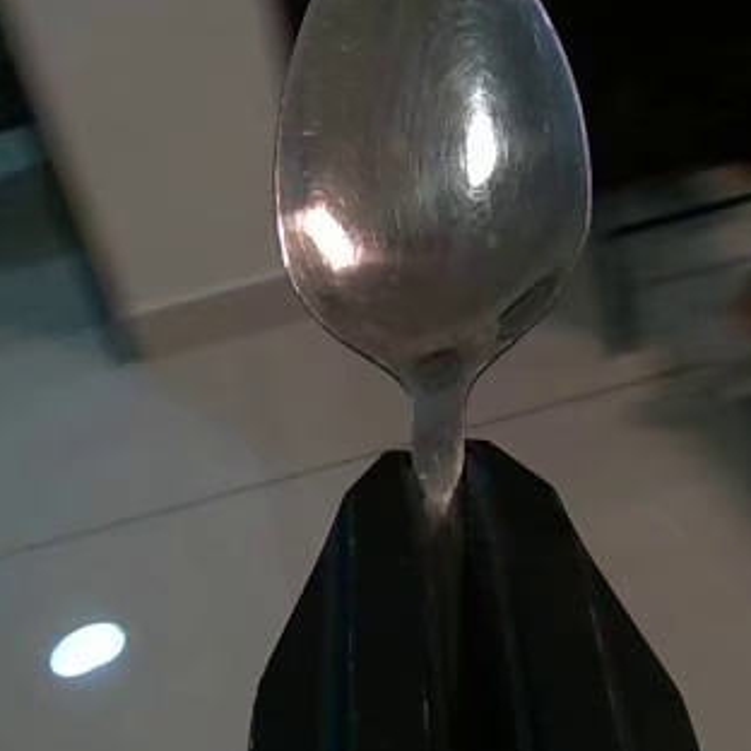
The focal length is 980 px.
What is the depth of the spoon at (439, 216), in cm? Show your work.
True size ≈ 3.9 cm
Endpoints: (278, 216), (588, 216)
Size in the image = 588 - 278 = 310 px
Distance from the camera = focal length × true size / size in the image = 980 × 3.9 / 310 = 12.3 cm
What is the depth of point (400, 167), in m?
0.12
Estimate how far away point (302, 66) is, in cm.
12.6
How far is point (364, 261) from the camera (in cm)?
11.5
